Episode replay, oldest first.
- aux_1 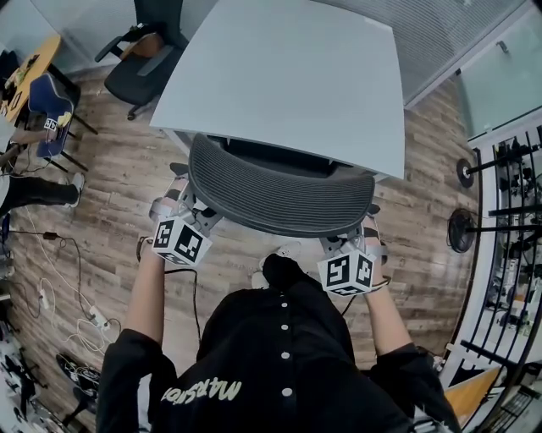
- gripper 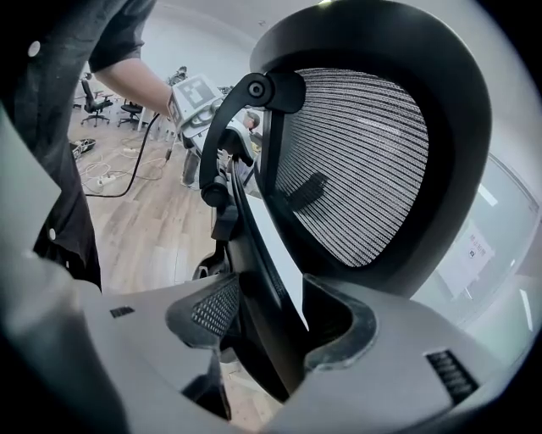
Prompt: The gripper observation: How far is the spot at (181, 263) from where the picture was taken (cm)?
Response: ~76.3 cm

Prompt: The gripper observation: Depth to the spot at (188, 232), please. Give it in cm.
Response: ~96.8 cm

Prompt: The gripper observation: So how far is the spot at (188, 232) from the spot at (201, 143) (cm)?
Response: ~99.6 cm

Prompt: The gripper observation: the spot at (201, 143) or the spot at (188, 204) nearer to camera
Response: the spot at (201, 143)

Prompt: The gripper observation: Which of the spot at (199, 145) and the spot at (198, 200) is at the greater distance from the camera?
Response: the spot at (198, 200)

